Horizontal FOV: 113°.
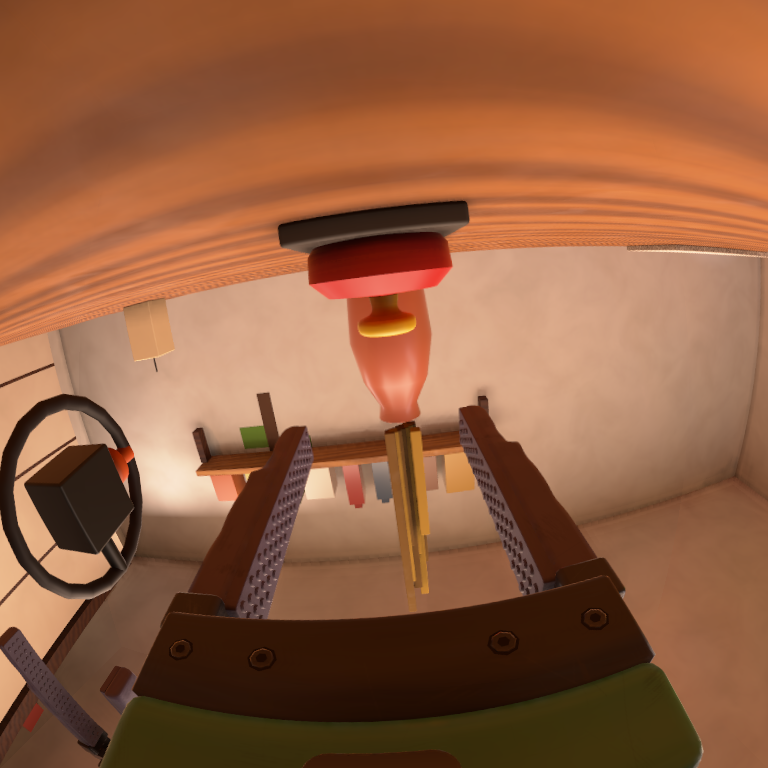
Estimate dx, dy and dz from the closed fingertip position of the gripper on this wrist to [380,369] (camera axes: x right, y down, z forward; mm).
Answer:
(-5, -41, 354)

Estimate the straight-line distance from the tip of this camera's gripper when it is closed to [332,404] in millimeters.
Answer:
2280

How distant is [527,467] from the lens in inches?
4.32

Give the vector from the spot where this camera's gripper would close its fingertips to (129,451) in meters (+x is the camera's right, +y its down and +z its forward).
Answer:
(-0.183, 0.027, 0.068)

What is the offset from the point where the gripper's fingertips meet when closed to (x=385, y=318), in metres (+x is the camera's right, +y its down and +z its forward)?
(0.000, -0.051, 0.006)

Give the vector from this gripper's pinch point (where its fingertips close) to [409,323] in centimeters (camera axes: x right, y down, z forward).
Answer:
(1.1, -4.9, 0.8)

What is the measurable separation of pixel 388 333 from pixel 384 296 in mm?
17

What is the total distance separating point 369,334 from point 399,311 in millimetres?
18

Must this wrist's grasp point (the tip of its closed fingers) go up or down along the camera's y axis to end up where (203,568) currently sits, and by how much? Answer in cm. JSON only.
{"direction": "down", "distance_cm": 2.4}

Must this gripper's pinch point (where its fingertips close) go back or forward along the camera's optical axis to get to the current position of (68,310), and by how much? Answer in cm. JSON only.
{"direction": "forward", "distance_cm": 11.4}

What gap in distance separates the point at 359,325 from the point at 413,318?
2.5 centimetres

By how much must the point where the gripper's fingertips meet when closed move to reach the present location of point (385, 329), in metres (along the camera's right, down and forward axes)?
(0.000, -0.046, 0.004)

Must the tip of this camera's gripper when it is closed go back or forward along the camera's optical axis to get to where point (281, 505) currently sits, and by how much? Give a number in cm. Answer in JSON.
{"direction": "back", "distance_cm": 5.4}

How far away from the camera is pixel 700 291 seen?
7.154ft

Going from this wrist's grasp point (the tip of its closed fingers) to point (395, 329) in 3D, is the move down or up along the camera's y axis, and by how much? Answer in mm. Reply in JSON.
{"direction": "up", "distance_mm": 46}

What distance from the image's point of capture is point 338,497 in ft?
8.59

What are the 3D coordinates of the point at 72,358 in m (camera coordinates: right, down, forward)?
(-2.404, -0.197, 2.322)

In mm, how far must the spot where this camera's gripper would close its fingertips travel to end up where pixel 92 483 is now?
174

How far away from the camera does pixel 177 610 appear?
0.212 feet

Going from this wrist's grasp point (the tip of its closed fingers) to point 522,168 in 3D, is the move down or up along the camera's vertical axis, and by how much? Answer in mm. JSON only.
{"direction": "up", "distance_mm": 79}
